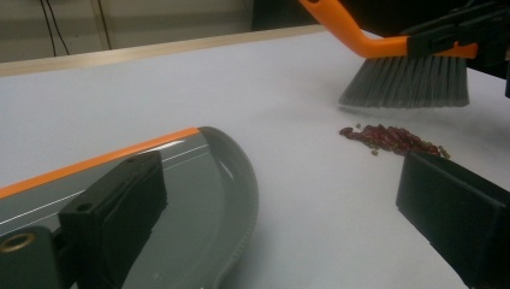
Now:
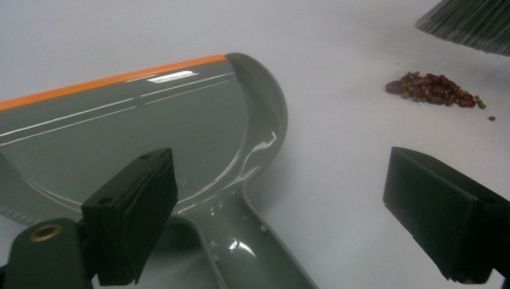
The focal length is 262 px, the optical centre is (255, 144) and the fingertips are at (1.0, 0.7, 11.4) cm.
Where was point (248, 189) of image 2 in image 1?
[219, 286]
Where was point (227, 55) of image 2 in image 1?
[200, 129]
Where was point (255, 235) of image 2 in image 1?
out of view
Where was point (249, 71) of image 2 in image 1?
[222, 143]
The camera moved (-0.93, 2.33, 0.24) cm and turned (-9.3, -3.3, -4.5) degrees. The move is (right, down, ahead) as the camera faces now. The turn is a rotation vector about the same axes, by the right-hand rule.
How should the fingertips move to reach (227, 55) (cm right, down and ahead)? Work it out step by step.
Same point in image 1: (200, 129)
Lens distortion: small
Without the rotation = (200, 129) rotated by (9.3, 3.3, 4.5) degrees = (218, 82)
Disparity in y = 82 - 55 = 27 px
Pixels from centre = 82 - 144 = -62 px
Depth = (focal length * move down - pixels from centre * move ahead) / disparity = (262 * 2.33 - (-62) * 0.24) / 27 = (610.46 - (-14.88)) / 27 = 625.34 / 27 = 23.2 cm
Right of the camera = (x - centre x) * depth / focal length = (227 - 255) * 23.2 / 262 = -2.5 cm
Down from the camera = (y - centre y) * depth / focal length = (55 - 144) * 23.2 / 262 = -7.9 cm
From the fingertips = (right, down, depth) - fingertips = (-2.5, -7.9, 23.2) - (1.0, 0.7, 11.4) = (-3.5, -8.6, 11.8) cm
Between the fingers? no
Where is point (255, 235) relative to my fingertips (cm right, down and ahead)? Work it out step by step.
Same point in image 1: out of view, so can't triangulate
Depth by eye ~ 12.5 cm
Right of the camera = (x - centre x) * depth / focal length = (255 - 255) * 12.5 / 262 = 0.0 cm
Down from the camera = (y - centre y) * depth / focal length = (235 - 144) * 12.5 / 262 = 4.3 cm
From the fingertips = (right, down, depth) - fingertips = (0.0, 4.3, 12.5) - (1.0, 0.7, 11.4) = (-1.0, 3.6, 1.1) cm
Between the fingers? no
